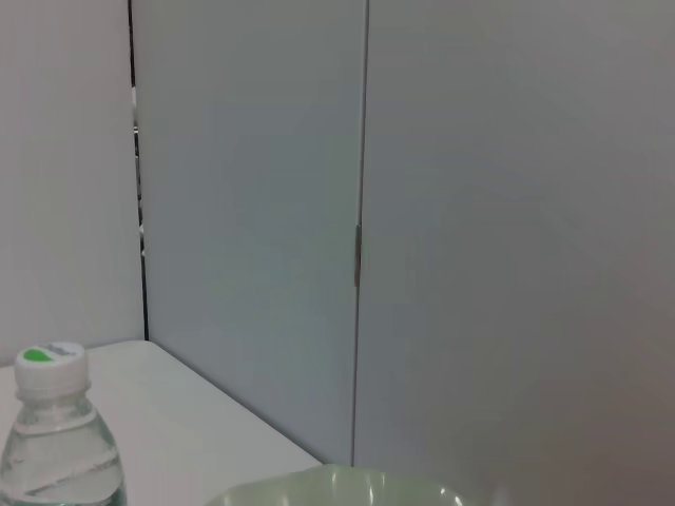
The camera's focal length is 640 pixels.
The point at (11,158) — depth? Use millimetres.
674
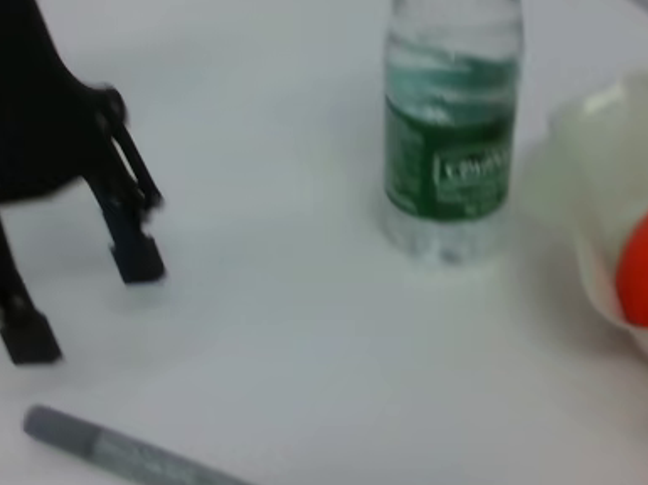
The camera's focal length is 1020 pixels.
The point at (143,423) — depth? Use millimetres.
415
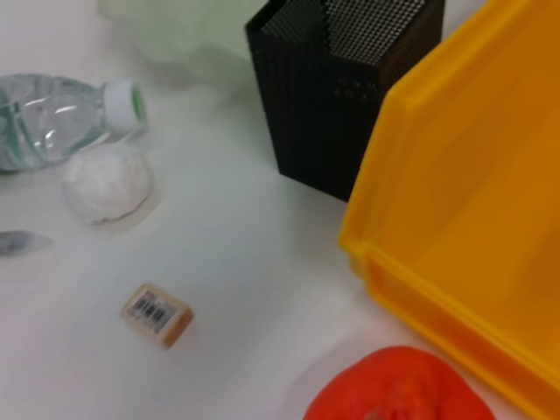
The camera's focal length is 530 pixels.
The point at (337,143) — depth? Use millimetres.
276
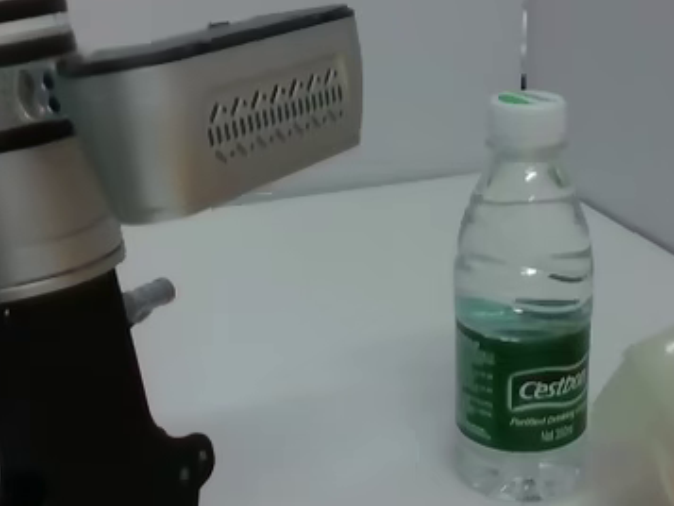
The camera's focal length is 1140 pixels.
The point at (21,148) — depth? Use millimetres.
324
